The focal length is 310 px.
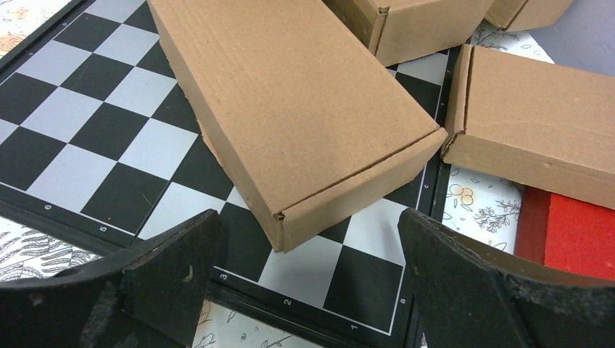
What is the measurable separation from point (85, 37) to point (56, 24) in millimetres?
28

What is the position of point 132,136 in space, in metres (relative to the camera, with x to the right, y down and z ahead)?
(-0.113, -0.026, 0.197)

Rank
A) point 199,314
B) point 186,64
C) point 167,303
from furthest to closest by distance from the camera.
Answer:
point 186,64, point 199,314, point 167,303

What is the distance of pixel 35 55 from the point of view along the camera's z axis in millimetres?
224

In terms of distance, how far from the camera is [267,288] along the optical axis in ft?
0.528

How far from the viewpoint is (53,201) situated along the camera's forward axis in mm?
175

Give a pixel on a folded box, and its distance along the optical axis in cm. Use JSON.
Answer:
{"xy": [290, 101], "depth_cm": 15.3}

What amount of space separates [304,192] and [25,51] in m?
0.244

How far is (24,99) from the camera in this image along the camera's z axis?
0.674ft

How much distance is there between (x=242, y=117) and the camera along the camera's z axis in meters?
0.147

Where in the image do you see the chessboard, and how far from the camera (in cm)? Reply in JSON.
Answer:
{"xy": [87, 130], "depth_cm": 19.7}

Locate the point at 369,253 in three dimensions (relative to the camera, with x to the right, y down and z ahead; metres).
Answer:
(0.033, 0.042, 0.173)

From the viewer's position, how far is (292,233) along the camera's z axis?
143 millimetres

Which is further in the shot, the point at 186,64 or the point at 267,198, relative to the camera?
the point at 186,64

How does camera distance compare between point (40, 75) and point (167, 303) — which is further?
point (40, 75)

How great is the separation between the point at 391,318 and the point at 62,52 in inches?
11.21

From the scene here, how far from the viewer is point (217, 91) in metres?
0.153

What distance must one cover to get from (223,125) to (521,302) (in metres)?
0.127

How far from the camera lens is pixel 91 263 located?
0.086 metres
